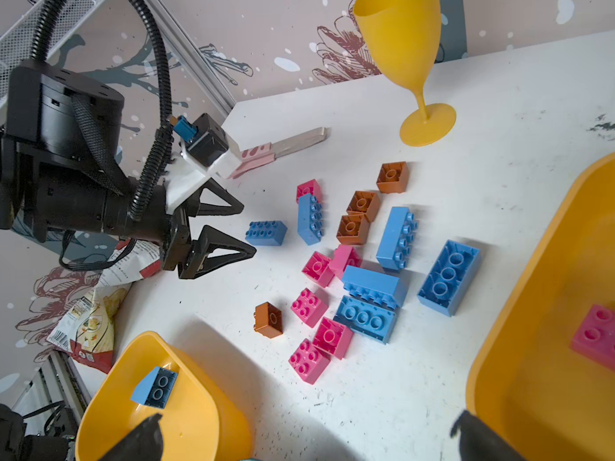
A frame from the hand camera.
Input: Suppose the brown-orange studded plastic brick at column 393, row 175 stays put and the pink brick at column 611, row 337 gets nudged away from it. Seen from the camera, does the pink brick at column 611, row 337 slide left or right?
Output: Right.
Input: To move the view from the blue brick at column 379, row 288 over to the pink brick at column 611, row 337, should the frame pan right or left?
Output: Right.
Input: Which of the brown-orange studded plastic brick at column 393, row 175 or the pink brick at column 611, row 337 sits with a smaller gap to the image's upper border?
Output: The brown-orange studded plastic brick.
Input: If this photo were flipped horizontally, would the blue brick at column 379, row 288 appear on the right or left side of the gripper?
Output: Left.
